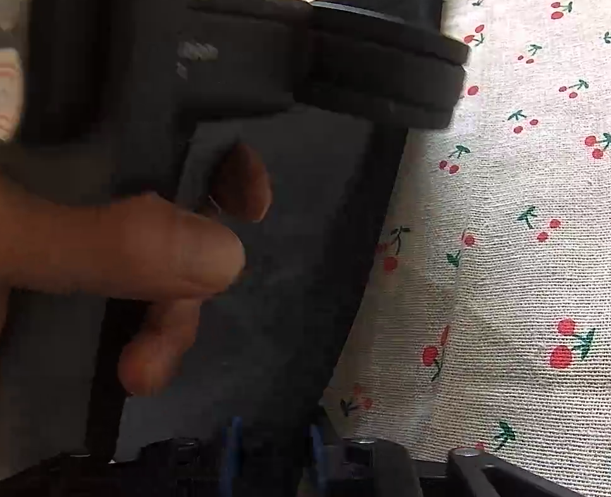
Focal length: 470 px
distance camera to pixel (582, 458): 9.3 cm.
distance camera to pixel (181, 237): 9.2 cm.
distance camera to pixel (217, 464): 8.6 cm.
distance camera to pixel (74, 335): 10.3 cm.
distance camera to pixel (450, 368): 13.4 cm.
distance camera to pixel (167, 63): 6.4 cm.
